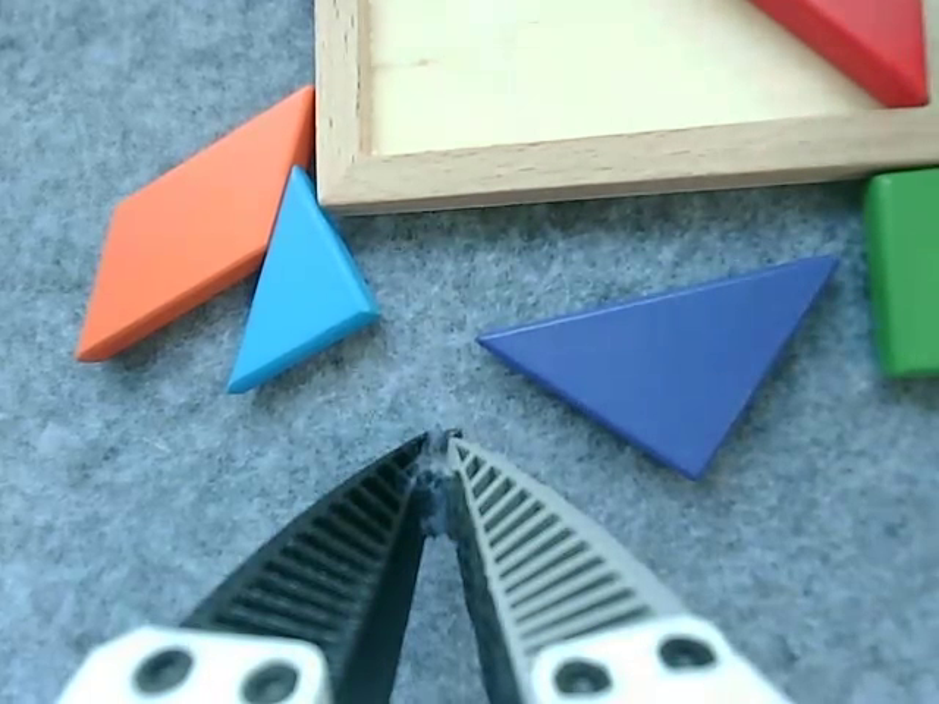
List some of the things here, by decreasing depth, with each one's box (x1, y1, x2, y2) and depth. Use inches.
orange parallelogram block: [76, 87, 314, 362], 5.4 in
wooden tray: [315, 0, 939, 214], 5.4 in
light blue triangle block: [227, 167, 379, 393], 5.2 in
dark blue triangle block: [478, 257, 838, 480], 4.7 in
red triangle block: [751, 0, 929, 107], 4.5 in
green block: [866, 169, 939, 375], 4.5 in

